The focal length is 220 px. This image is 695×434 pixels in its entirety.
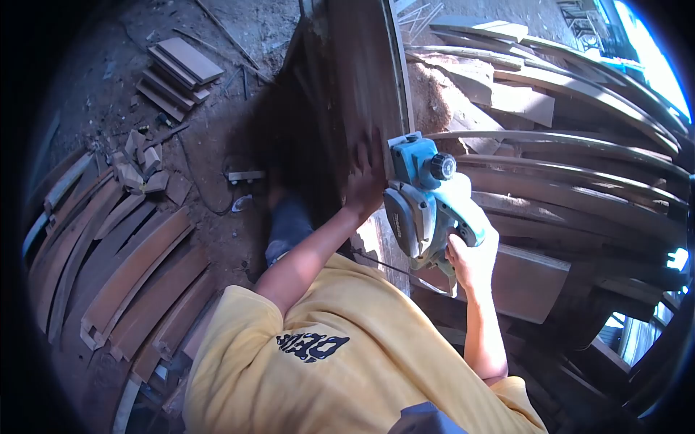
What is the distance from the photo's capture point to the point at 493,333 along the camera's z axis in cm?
32.8

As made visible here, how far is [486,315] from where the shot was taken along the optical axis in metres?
0.315

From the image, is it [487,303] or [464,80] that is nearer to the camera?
[487,303]

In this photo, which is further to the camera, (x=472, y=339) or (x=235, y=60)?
(x=235, y=60)

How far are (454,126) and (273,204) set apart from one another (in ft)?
3.061

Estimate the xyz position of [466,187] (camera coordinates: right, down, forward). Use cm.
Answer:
(17.5, -6.6, 35.0)

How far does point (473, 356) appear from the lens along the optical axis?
0.338 m

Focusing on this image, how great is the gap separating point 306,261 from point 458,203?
28.0cm

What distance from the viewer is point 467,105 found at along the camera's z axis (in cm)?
91.4

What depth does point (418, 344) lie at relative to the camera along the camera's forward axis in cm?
25.3

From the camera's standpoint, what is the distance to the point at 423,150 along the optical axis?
0.341m

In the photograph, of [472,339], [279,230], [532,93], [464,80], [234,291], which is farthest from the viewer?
[464,80]

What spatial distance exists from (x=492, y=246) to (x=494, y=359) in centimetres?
22.7

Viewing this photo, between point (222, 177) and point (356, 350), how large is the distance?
1155 millimetres

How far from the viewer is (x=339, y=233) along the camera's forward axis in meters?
0.431

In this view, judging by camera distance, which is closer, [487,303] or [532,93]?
[487,303]

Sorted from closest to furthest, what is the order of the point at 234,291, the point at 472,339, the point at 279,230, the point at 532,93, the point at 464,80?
the point at 234,291
the point at 472,339
the point at 279,230
the point at 532,93
the point at 464,80

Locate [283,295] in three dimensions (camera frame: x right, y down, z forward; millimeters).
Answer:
(-144, 125, 368)

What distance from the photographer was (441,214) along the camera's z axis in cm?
34.9

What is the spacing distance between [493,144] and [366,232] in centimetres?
80.3

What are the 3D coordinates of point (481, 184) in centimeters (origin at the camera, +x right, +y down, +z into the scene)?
(64.0, -22.8, 109.0)

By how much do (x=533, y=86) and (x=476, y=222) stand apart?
1106mm

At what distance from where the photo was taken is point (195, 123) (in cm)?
82.5
